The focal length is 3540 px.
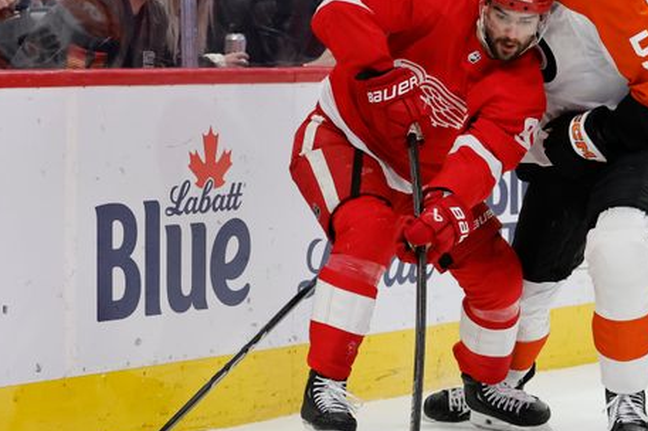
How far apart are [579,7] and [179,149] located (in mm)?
1179

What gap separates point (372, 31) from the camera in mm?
7743

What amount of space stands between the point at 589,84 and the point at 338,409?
1073mm

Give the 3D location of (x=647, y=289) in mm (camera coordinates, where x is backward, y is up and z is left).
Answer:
(-8032, -169, -735)

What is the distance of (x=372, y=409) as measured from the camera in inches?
374

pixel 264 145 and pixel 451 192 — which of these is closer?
pixel 451 192

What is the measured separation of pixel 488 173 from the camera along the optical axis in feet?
25.5

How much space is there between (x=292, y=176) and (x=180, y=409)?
65 centimetres

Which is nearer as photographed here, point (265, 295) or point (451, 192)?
point (451, 192)

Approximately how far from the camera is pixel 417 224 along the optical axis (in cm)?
745

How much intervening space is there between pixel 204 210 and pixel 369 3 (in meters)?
1.15

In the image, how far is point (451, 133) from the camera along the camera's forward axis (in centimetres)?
834

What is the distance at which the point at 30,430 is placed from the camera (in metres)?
8.06

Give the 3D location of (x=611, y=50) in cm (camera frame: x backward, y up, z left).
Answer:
(-808, 38, -66)

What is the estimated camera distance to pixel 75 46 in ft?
28.1

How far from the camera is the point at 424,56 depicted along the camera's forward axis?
26.9 feet

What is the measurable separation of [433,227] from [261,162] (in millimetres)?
1791

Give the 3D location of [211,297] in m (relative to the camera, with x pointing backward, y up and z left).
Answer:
(-8.94, -0.21, 0.28)

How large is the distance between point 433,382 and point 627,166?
6.99ft

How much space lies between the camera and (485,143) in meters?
7.80

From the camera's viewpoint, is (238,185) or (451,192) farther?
(238,185)
